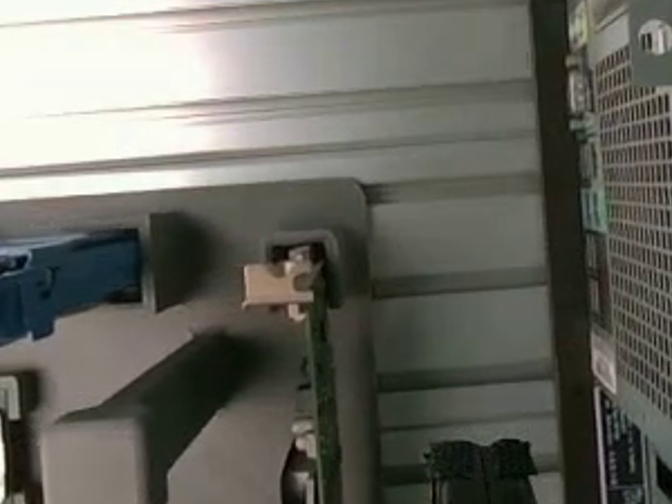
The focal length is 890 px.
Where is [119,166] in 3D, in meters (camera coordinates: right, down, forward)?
(-0.091, -0.036, 0.380)

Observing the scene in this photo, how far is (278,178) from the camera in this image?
0.374 metres

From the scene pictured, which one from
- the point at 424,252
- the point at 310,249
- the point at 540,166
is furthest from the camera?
the point at 424,252

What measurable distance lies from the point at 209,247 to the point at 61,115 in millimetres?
85

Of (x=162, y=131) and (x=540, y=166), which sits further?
(x=162, y=131)

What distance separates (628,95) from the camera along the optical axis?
0.262 metres

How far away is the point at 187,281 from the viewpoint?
1.224 ft

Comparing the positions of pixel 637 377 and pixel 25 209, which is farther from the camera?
pixel 25 209

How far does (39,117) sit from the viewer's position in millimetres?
381

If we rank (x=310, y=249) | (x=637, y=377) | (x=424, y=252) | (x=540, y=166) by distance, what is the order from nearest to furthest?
(x=637, y=377) < (x=310, y=249) < (x=540, y=166) < (x=424, y=252)

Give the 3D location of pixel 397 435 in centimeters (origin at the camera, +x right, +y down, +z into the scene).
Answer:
(2.6, 7.7, 37.9)

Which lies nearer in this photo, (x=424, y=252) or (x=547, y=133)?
(x=547, y=133)

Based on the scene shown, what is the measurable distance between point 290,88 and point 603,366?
0.556 feet

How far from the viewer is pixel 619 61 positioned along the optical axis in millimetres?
267

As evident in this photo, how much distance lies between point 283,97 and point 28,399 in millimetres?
163

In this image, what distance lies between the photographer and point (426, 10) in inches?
14.30

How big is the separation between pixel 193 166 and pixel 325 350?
108 mm

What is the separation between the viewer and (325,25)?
1.206 feet

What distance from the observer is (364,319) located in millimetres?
373

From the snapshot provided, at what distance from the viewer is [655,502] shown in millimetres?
348

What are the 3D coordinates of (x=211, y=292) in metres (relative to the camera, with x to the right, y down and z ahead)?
(-0.051, 0.016, 0.373)

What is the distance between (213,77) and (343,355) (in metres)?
0.128
